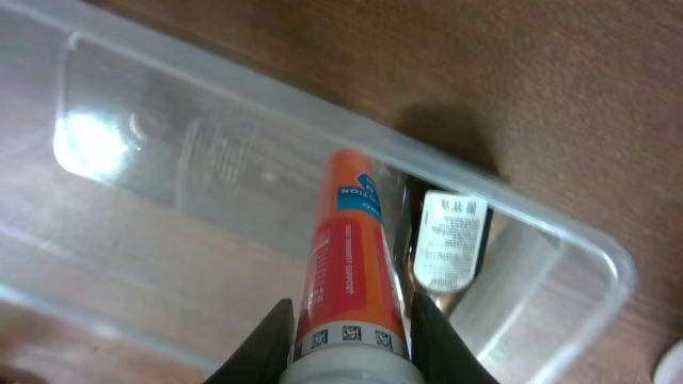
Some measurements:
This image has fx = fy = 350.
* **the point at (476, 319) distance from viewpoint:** 26.2 centimetres
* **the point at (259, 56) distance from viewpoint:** 20.7 centimetres
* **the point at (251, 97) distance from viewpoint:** 21.5 centimetres
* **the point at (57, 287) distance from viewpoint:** 28.6 centimetres
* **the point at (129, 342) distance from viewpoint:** 30.3 centimetres
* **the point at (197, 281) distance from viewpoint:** 27.1 centimetres
